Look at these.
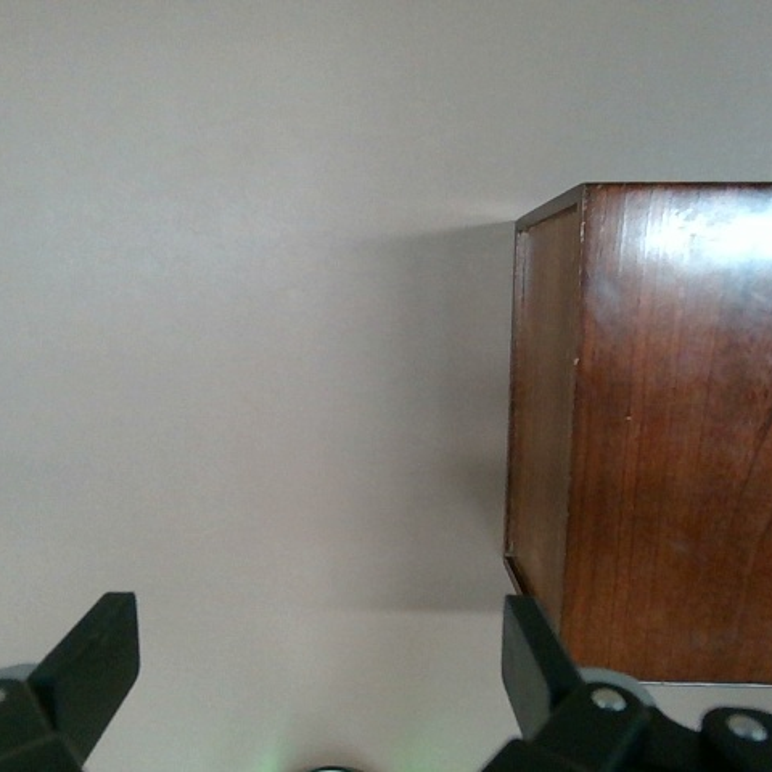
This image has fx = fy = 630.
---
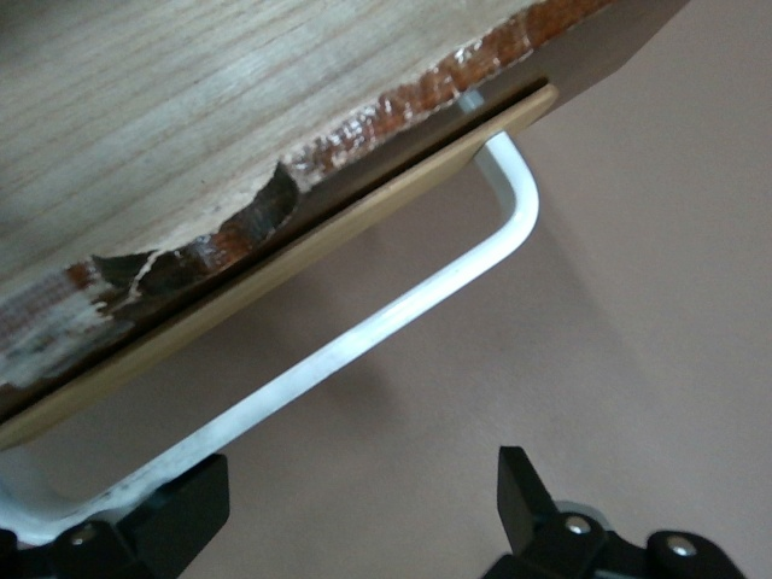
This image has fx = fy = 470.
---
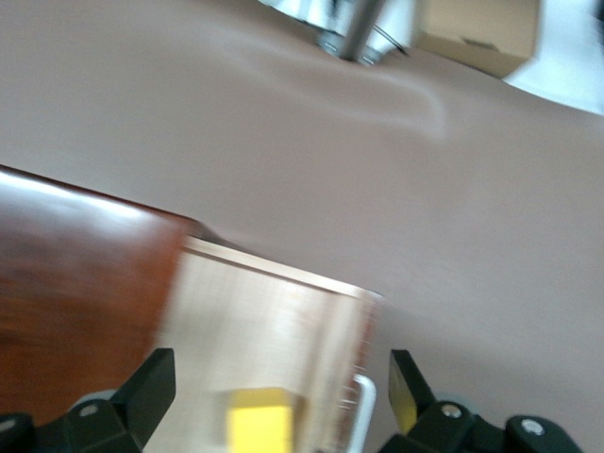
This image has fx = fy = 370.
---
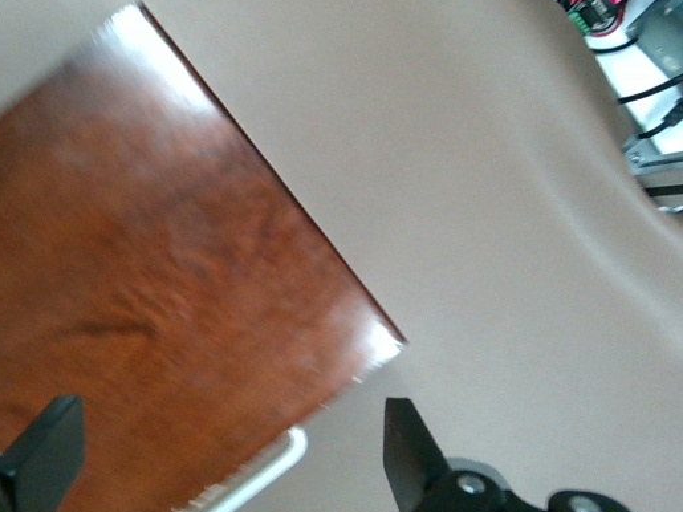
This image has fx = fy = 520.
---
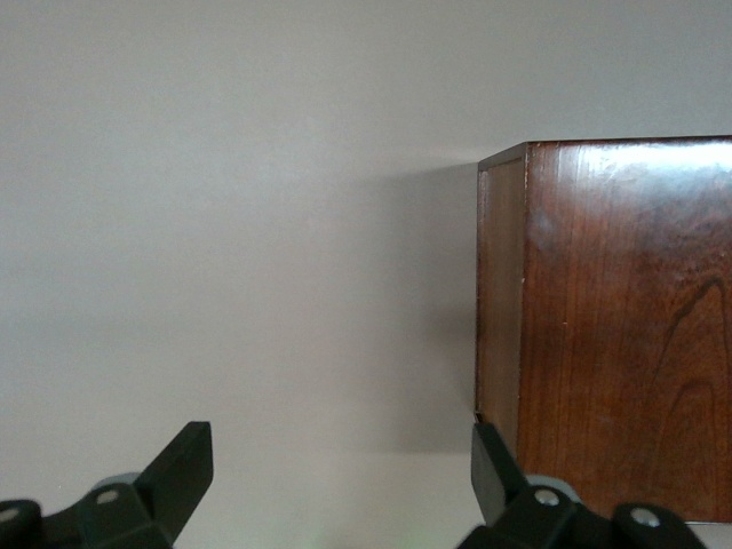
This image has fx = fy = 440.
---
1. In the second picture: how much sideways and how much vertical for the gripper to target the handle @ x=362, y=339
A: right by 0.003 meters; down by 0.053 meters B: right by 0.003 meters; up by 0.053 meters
B
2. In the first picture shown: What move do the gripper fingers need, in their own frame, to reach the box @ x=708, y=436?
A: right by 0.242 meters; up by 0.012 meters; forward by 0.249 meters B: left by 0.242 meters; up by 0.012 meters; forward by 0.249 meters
A
